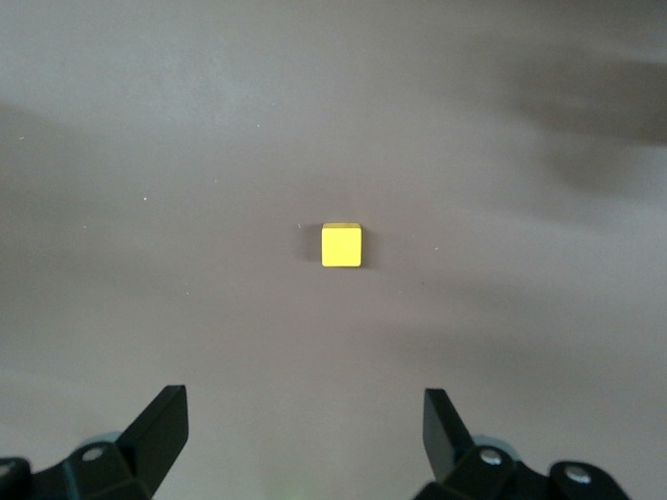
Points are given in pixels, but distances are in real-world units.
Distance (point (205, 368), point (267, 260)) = 8 inches.
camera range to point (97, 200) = 22 inches.
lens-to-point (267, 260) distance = 23 inches.
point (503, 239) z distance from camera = 22 inches.
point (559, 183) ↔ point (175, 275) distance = 21 inches.
